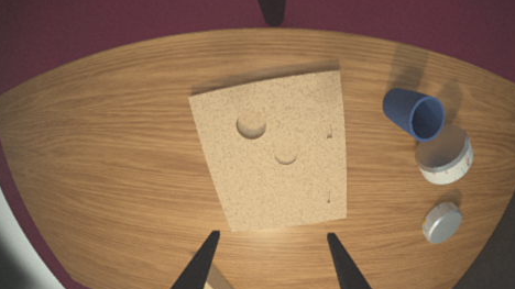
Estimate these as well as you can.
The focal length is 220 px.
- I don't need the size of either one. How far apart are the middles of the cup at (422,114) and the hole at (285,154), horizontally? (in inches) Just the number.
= 6.5
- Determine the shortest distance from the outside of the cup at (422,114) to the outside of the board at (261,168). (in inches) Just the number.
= 2.2
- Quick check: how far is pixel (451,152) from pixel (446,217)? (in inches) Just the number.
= 6.5
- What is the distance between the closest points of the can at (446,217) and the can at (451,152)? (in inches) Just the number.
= 4.6
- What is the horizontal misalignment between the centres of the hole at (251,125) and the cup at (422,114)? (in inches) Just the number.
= 7.6
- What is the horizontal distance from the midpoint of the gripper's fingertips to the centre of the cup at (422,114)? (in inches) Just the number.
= 6.7
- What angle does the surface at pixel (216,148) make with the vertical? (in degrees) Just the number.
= 90
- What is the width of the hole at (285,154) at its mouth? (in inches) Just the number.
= 1.1
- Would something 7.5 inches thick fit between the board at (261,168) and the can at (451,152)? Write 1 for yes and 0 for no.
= 0
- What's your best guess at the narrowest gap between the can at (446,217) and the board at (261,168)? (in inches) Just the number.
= 6.8
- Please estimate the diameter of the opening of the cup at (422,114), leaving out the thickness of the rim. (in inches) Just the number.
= 1.8
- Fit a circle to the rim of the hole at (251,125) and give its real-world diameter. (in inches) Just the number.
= 1.5
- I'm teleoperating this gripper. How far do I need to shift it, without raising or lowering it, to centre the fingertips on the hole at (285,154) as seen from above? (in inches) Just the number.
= 0.8
